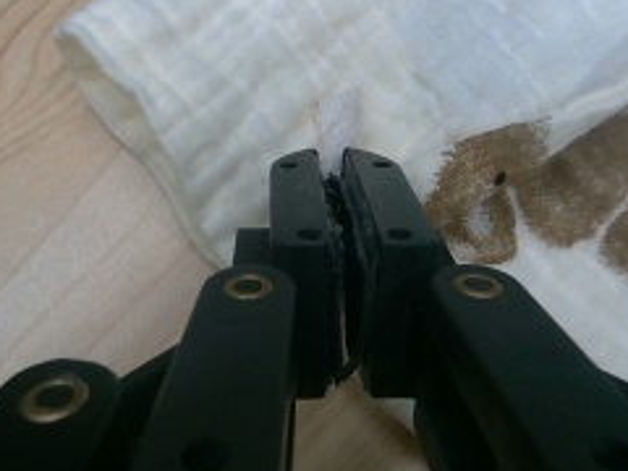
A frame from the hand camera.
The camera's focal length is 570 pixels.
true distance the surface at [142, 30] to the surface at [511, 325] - 88 mm
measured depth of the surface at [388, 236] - 82 mm
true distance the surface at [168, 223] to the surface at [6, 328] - 37 mm
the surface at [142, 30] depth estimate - 110 mm
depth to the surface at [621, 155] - 110 mm
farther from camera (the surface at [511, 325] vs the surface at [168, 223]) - the surface at [168, 223]
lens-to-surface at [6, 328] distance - 108 mm
